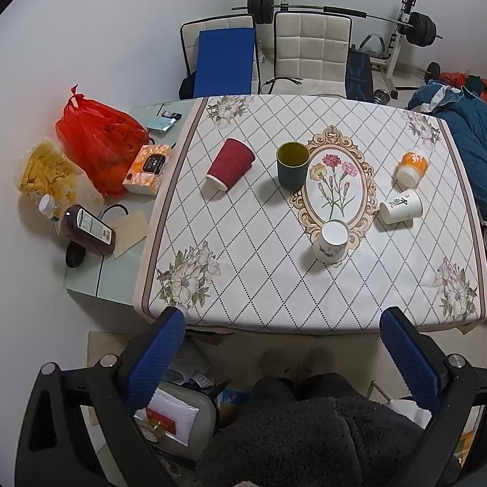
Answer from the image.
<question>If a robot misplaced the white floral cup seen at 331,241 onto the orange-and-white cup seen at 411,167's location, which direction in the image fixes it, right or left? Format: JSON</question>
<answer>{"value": "left"}</answer>
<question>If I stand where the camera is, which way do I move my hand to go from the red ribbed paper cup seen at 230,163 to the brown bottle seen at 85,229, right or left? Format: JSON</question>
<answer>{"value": "left"}</answer>
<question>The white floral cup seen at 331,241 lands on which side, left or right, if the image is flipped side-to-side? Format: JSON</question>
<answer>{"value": "left"}</answer>
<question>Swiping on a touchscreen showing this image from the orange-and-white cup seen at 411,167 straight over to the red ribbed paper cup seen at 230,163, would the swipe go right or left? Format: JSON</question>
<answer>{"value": "left"}</answer>
